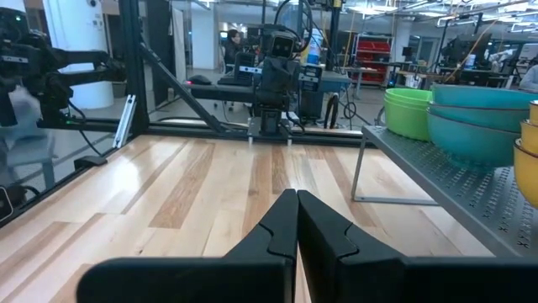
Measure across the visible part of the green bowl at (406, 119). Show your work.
Physical size ≈ 4.3 cm
Opposite edges: (403, 136), (410, 107)
Size in the image = sqrt((410 - 403)^2 + (136 - 107)^2) = 30 px
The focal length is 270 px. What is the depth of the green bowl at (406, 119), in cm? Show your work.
Distance from the camera = focal length * physical size / size in the image = 270 * 4.3 / 30 = 38.7 cm
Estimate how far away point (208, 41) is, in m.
3.606
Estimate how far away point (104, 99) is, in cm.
328.6
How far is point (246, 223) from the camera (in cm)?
40.7
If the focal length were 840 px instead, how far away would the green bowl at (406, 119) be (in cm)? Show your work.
Distance from the camera = focal length * physical size / size in the image = 840 * 4.3 / 30 = 120.4 cm
